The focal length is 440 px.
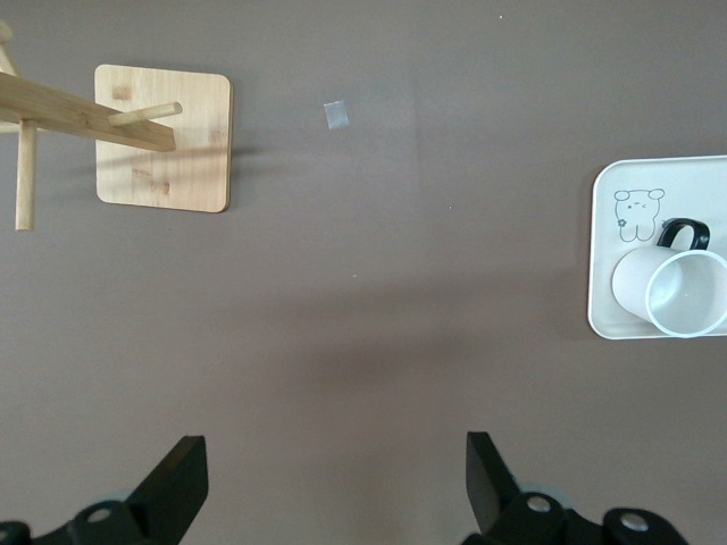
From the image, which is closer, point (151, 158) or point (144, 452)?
point (151, 158)

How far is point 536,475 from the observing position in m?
0.59

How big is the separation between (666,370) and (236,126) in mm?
621

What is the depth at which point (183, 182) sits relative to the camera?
0.53m

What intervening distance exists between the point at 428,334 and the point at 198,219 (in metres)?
0.32

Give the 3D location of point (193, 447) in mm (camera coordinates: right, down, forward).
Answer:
(-55, 54, 139)

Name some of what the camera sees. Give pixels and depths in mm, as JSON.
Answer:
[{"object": "tray", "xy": [682, 183], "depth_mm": 520}, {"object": "rack", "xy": [165, 136], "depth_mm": 504}, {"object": "cup", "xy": [682, 290], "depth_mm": 539}]

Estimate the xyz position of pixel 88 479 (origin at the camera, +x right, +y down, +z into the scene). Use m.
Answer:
(-0.393, 0.285, 0.615)

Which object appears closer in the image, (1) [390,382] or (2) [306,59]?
(2) [306,59]

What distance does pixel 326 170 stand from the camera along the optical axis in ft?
1.74

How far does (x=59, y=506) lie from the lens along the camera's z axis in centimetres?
62.4

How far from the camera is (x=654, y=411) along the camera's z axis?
57.3 centimetres

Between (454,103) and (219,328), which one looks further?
(219,328)

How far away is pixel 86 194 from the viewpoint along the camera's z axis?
1.784 feet

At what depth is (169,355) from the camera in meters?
0.58

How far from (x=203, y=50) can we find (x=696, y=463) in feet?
2.68

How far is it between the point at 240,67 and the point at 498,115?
0.31 meters

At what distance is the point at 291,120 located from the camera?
521mm
